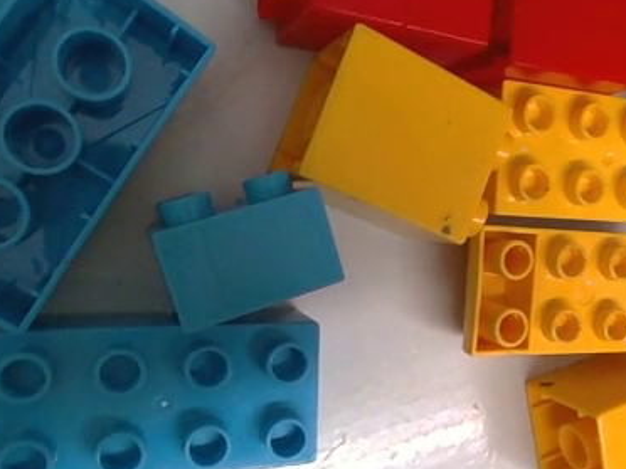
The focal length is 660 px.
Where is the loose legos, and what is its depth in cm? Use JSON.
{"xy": [567, 289], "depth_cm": 16.7}
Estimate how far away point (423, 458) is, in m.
0.177
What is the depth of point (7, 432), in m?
0.119
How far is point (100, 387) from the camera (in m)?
0.122
